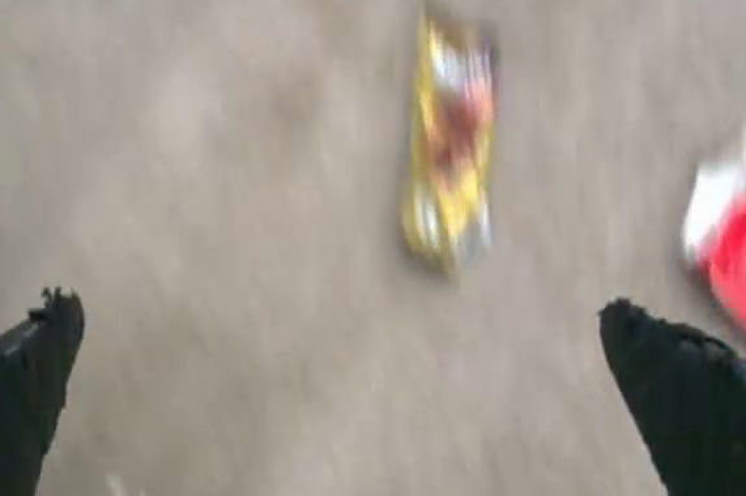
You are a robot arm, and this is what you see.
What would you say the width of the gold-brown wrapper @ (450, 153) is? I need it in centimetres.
roughly 6.8 centimetres
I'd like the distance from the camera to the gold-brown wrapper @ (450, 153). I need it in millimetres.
It's 506 millimetres away.
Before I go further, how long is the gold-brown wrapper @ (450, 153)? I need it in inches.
It's about 8.0 inches long.
